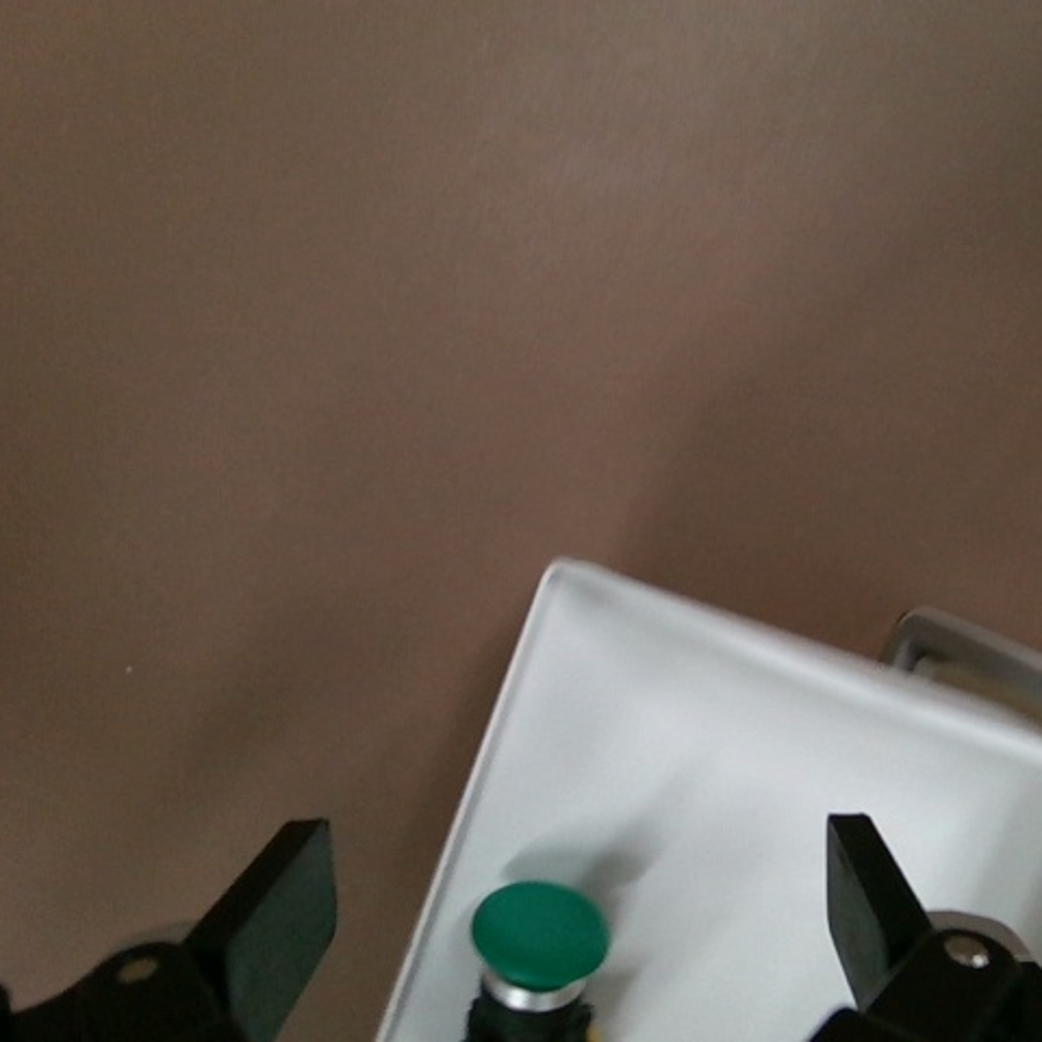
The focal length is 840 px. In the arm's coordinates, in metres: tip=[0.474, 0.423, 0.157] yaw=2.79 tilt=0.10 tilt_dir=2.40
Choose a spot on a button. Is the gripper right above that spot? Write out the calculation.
Button: at (541, 936)
Spot straight below the gripper: (570, 697)
Error right in the picture ≈ -0.010 m
Error up in the picture ≈ -0.060 m
Picture right, in the arm's axes = (cos(yaw), sin(yaw)) = (cos(2.79), sin(2.79)) = (-0.939, 0.344)
Picture up, in the arm's axes = (-sin(yaw), cos(yaw)) = (-0.344, -0.939)
Move = error right * picture right + error up * picture up = -0.010 * (-0.939, 0.344) + (-0.060) * (-0.344, -0.939) = (0.030, 0.053) m
Target = tip + move = (0.474, 0.423) + (0.030, 0.053) = (0.504, 0.476) m
Distance to move = sqrt(0.030^2 + 0.053^2) = 0.061 m
Lined up (within 0.02 m)? 0.061 >= 0.02, so no
